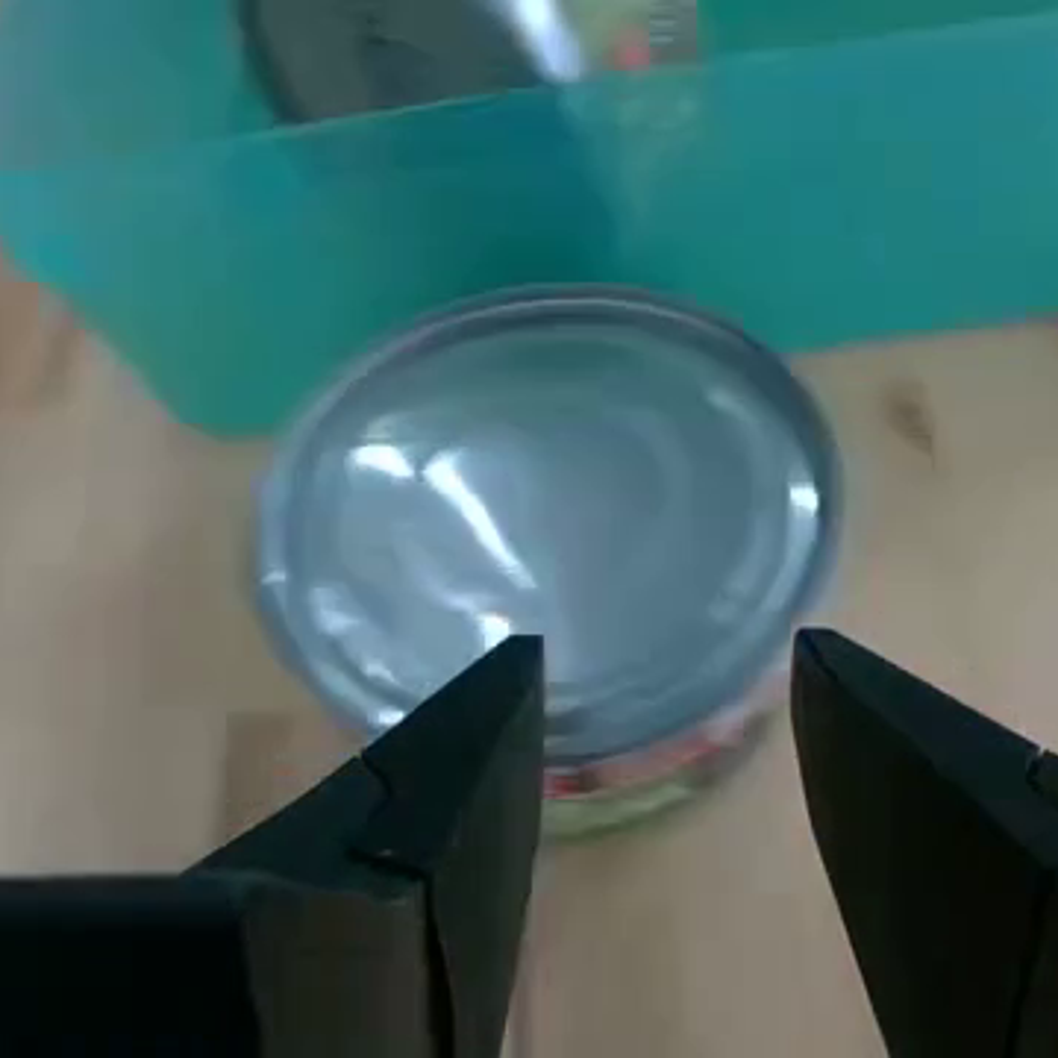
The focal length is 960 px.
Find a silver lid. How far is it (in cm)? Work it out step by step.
Location: (553, 474)
Edges: (265, 473), (828, 562)
Size in pixels = sqrt((828 - 265)^2 + (562 - 473)^2) = 570 px
Real size: about 7.1 cm
Distance = focal length * real size / size in pixels = 960 * 7.1 / 570 = 12.0 cm
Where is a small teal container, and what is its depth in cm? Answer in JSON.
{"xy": [944, 163], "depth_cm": 15.2}
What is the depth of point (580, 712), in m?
0.110
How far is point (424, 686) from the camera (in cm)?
11.2
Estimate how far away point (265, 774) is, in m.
0.156
